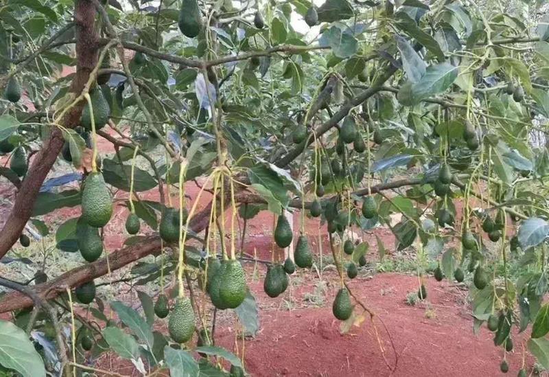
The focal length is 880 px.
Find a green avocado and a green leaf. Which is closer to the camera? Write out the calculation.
Green avocado: pixel (96, 201), depth ≈ 148.0 cm
Green leaf: pixel (134, 322), depth ≈ 167.5 cm
Depths: 148.0 < 167.5
Closer to the camera: green avocado
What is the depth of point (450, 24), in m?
1.98
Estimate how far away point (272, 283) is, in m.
1.89
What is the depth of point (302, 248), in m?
1.91
